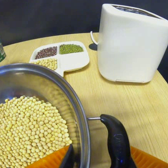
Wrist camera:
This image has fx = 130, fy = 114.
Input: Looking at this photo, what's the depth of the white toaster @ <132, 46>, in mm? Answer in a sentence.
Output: From the lens, the white toaster @ <132, 46> is about 174 mm away.
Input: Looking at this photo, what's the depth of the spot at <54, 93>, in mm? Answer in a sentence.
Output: From the lens, the spot at <54, 93> is about 167 mm away.
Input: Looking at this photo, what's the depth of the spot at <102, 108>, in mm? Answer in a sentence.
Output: From the lens, the spot at <102, 108> is about 199 mm away.
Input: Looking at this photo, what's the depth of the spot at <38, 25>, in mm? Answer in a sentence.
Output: From the lens, the spot at <38, 25> is about 476 mm away.
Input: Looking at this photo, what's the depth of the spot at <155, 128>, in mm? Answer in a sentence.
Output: From the lens, the spot at <155, 128> is about 164 mm away.
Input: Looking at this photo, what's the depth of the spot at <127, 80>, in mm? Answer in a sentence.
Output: From the lens, the spot at <127, 80> is about 226 mm away.
